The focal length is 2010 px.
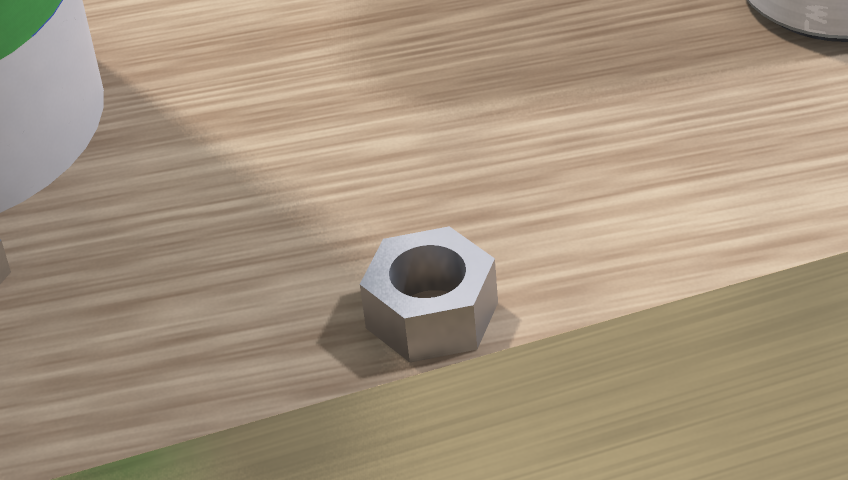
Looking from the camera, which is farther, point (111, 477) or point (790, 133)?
point (790, 133)

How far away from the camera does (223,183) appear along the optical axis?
47.9 cm

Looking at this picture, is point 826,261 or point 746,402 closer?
point 746,402

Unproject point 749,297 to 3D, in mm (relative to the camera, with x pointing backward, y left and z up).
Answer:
(-419, -68, -12)

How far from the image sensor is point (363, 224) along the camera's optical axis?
1.522ft

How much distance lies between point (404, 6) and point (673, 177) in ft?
0.32

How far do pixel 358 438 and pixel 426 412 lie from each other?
0.01 meters

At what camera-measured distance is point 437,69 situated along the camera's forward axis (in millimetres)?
505

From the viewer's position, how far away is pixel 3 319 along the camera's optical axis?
45.0 cm

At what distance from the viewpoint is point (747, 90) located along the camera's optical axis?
0.49m

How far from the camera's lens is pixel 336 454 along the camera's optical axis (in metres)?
0.40

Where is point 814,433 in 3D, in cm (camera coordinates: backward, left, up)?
(-39.0, -7.6, -3.8)

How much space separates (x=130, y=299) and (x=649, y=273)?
11.6cm

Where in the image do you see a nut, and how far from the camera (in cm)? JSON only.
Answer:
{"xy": [423, 272], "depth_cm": 44.2}

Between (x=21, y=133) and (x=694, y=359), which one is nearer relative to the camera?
(x=694, y=359)

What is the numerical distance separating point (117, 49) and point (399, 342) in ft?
0.46

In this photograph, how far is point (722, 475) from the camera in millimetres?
384

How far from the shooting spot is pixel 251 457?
15.64 inches
